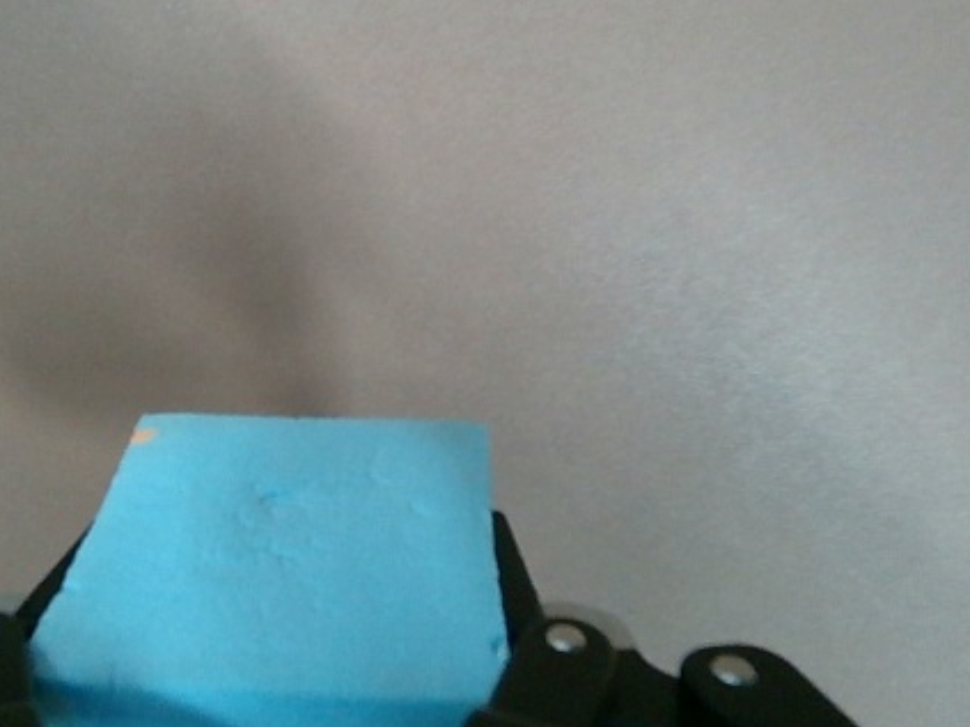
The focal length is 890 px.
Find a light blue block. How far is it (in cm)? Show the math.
Pixel: (276, 611)
Endpoints: (56, 599), (498, 599)
Apparent size = 498 - 56 = 442 px
Real size: about 6.2 cm
Distance = focal length * real size / apparent size = 890 * 6.2 / 442 = 12.5 cm
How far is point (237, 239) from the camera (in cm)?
22.0
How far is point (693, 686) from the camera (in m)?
0.104
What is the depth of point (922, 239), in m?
0.215
